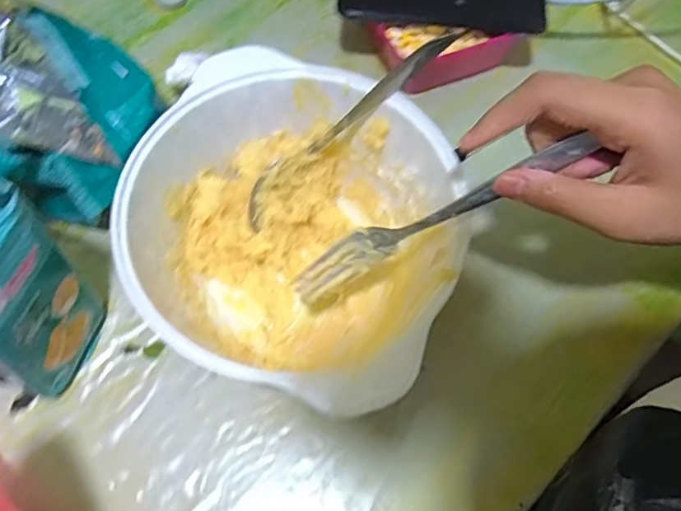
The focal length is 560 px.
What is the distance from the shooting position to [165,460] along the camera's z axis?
1.114ft

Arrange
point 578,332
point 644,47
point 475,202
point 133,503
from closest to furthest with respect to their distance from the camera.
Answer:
point 475,202 → point 133,503 → point 578,332 → point 644,47

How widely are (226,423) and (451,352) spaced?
14.9cm

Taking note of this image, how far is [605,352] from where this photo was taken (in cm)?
36.3

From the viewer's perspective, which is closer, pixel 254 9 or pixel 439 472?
pixel 439 472

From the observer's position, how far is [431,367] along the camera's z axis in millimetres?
360

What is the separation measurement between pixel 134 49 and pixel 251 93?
19.1 centimetres

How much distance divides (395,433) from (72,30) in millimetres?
338

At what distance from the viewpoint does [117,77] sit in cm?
37.4

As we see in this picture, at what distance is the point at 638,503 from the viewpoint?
249 mm

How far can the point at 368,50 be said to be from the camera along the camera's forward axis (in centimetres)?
45.8

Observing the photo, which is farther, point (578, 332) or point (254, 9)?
point (254, 9)

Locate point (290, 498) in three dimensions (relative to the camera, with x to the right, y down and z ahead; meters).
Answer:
(-0.030, 0.143, 0.334)

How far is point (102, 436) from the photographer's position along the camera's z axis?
0.346 m

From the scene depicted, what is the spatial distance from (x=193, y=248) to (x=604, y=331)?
27.2 centimetres

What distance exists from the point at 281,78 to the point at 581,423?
278 millimetres

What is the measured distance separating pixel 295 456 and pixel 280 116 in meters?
0.211

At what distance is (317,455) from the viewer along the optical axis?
1.123 feet

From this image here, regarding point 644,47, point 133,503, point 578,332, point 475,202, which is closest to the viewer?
point 475,202

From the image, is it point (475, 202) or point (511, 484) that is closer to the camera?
point (475, 202)

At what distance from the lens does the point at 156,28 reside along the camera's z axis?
468 mm

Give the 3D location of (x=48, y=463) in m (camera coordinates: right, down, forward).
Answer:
(-0.179, 0.127, 0.342)

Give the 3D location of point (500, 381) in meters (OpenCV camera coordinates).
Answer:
(0.102, 0.080, 0.359)
